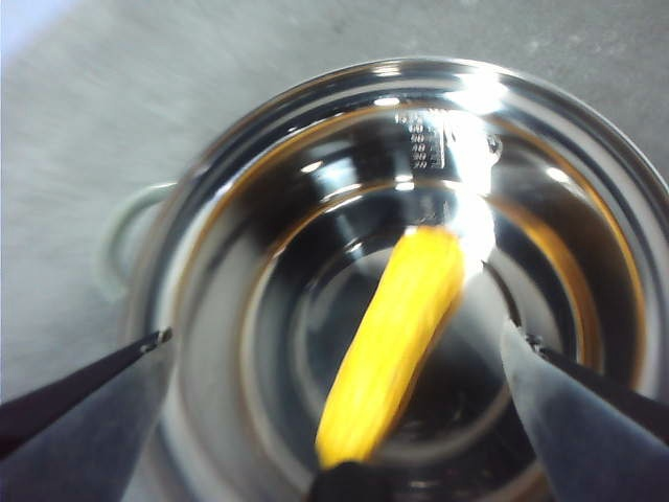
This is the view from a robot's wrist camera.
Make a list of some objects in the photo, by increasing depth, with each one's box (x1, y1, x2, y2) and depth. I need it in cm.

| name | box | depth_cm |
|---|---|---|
| yellow corn cob | [316, 226, 464, 469] | 23.3 |
| stainless steel pot | [123, 60, 669, 500] | 27.4 |

